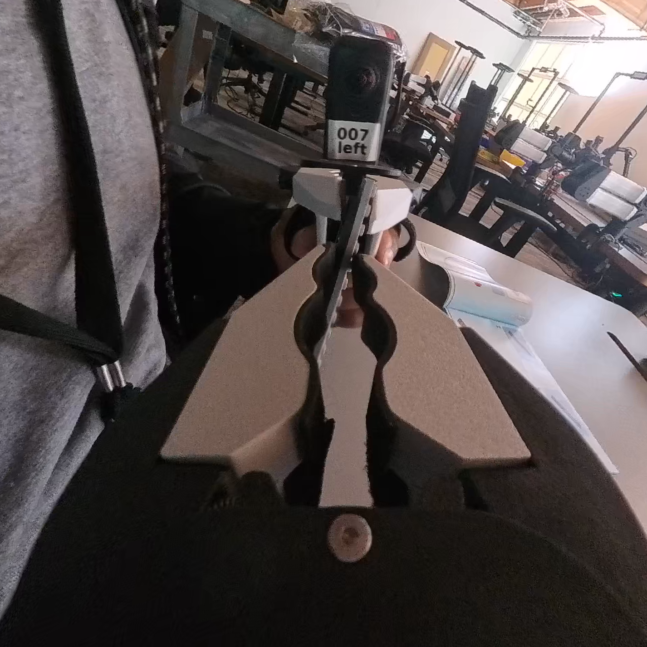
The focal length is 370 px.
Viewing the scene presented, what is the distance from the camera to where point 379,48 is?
221 mm

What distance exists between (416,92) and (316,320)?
15.255ft

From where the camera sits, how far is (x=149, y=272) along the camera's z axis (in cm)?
21.7

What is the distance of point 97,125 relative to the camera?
0.147 m

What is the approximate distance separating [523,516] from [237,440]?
0.049 meters

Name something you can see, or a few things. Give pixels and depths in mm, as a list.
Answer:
- open instruction booklet (481, 296): 444 mm
- white table (584, 360): 496 mm

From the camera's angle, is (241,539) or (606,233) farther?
(606,233)

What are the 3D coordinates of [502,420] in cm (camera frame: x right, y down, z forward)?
(3.6, 1.8, 7.2)

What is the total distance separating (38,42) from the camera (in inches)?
4.67

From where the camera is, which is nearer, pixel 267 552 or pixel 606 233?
pixel 267 552

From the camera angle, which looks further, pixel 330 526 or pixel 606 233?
pixel 606 233

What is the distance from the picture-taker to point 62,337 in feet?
0.436

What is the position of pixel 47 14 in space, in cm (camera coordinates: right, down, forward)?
(-9.2, -10.5, 12.0)

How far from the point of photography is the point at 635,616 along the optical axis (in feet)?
0.160

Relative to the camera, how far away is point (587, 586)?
0.048m

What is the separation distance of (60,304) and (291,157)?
2.244 m

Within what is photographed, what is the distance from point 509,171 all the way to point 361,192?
214.2 cm

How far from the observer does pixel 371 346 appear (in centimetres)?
11.2
